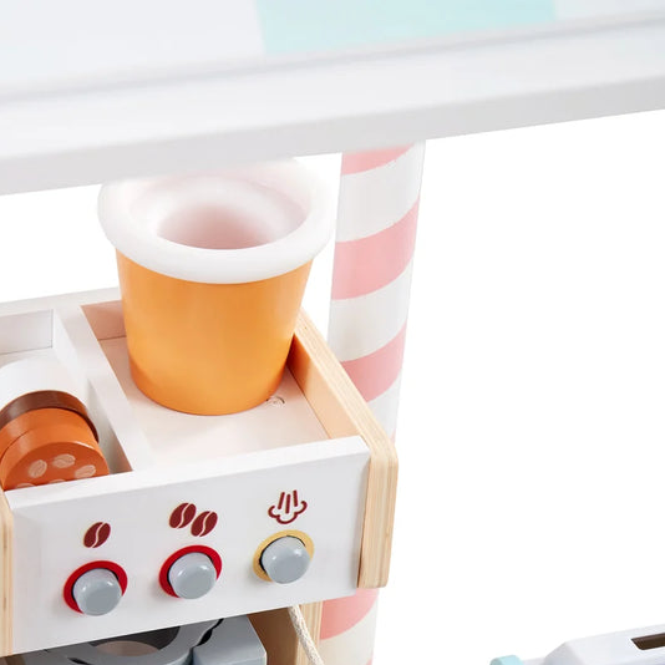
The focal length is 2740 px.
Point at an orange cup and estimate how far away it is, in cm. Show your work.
Location: (213, 278)
Edge pixels: (181, 410), (243, 168)
Size in pixels = sqrt((243 - 181)^2 + (410 - 168)^2) = 250 px
Real size ≈ 8.0 cm
Depth = focal length * real size / size in pixels = 2740 * 8.0 / 250 = 87.7 cm
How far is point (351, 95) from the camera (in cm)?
57.5
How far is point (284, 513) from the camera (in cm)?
86.3
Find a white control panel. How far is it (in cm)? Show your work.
Location: (187, 542)
Edge pixels: (15, 577), (361, 504)
Size in pixels = sqrt((361 - 15)^2 + (577 - 504)^2) = 354 px
Real size ≈ 11.1 cm
Depth = focal length * real size / size in pixels = 2740 * 11.1 / 354 = 85.9 cm
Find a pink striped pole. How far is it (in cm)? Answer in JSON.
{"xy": [367, 358], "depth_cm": 100.6}
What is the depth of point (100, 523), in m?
0.843
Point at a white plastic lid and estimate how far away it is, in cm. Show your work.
Location: (219, 222)
Edge pixels: (102, 224), (331, 217)
Size in pixels = sqrt((331 - 102)^2 + (224 - 217)^2) = 229 px
Real size ≈ 7.4 cm
Depth = focal length * real size / size in pixels = 2740 * 7.4 / 229 = 88.5 cm
